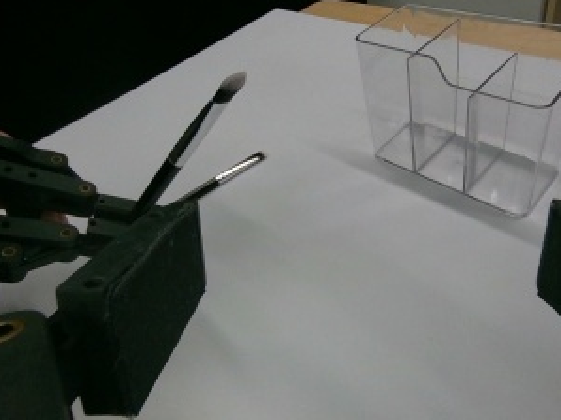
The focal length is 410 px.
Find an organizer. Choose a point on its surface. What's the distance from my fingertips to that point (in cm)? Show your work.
Where the fingertips would meet: at (366, 217), depth ≈ 11.2 cm
Organizer: at (471, 76), depth ≈ 28.6 cm
Ahead = object depth - fingertip depth = 28.6 - 11.2 = 17.4 cm
Right of the fingertips ≈ 8.7 cm
Down from the fingertips ≈ -8.9 cm
Total distance = √(ahead² + right² + down²) = √(17.4² + 8.7² + (-8.9)²) = 21.4 cm
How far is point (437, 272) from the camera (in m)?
0.25
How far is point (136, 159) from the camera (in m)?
0.40
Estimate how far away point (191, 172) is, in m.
0.37
